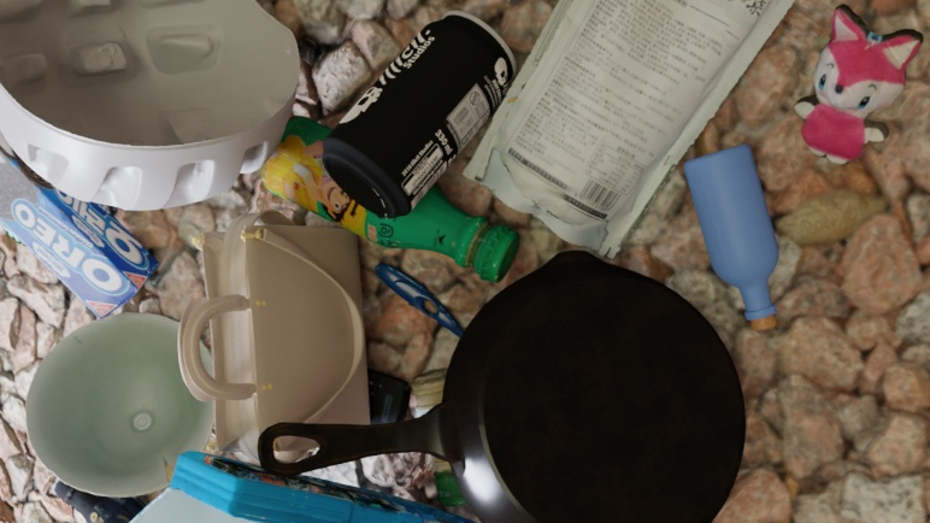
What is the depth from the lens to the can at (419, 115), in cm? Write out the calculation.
Edge pixels: (494, 30), (348, 196)
Real size across the view ≈ 16.2 cm
Apparent size = √((494 − 348)² + (196 − 30)²) = 221 px
Focal length ≈ 1110 px
Depth = focal length × real size / apparent size = 1110 × 16.2 / 221 = 81.4 cm
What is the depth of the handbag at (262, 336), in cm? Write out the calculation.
Edge pixels: (255, 212), (255, 462)
Real size across the view ≈ 19.1 cm
Apparent size = 462 − 212 = 250 px
Depth = focal length × real size / apparent size = 1110 × 19.1 / 250 = 84.8 cm
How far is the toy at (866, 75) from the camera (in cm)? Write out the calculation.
Edge pixels: (864, 22), (816, 154)
Real size across the view ≈ 9.5 cm
Apparent size = √((864 − 816)² + (154 − 22)²) = 140 px
Depth = focal length × real size / apparent size = 1110 × 9.5 / 140 = 75.3 cm
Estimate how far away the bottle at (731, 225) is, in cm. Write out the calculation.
Edge pixels: (714, 152), (765, 329)
Real size across the view ≈ 13.2 cm
Apparent size = √((765 − 714)² + (329 − 152)²) = 184 px
Depth = focal length × real size / apparent size = 1110 × 13.2 / 184 = 79.6 cm
